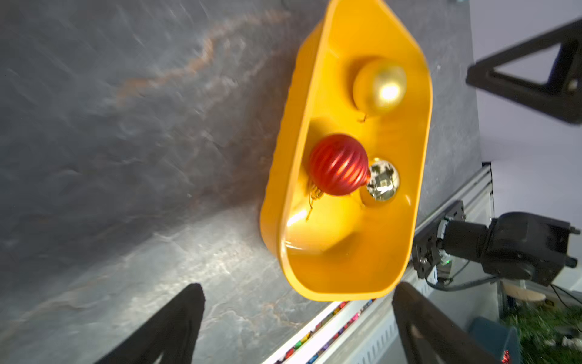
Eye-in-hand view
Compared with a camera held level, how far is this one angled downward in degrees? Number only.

58

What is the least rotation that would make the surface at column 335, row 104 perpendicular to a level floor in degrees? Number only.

88

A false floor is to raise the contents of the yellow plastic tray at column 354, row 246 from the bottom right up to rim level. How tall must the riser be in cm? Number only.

7

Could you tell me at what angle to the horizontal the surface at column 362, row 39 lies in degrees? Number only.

85

